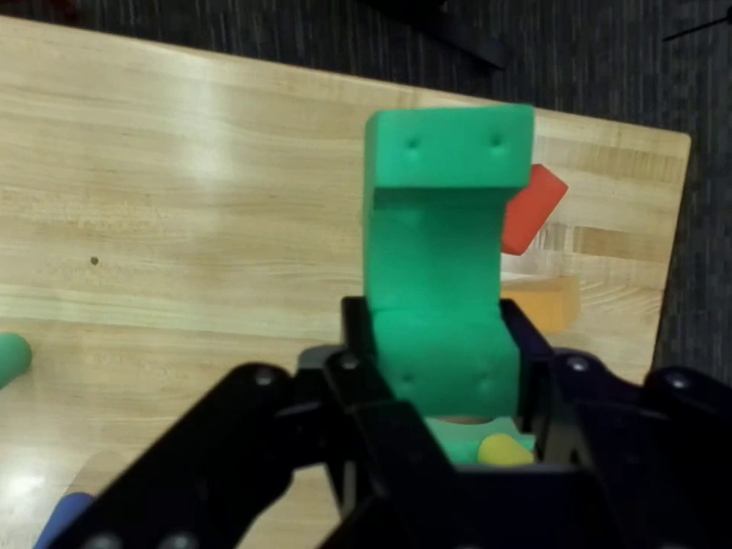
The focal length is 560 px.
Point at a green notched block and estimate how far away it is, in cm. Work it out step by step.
Position in the image: (449, 155)
Endpoints: (441, 414), (450, 108)
Span in pixels = sqrt((450 - 441)**2 + (414 - 108)**2) = 306 px
Real span ~ 7.8 cm
Depth = focal length * real span / span in pixels = 560 * 7.8 / 306 = 14.3 cm
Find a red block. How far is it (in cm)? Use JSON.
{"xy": [531, 207], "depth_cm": 49.0}
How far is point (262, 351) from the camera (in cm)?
50.2
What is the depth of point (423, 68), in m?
1.512
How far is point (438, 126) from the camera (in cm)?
13.8
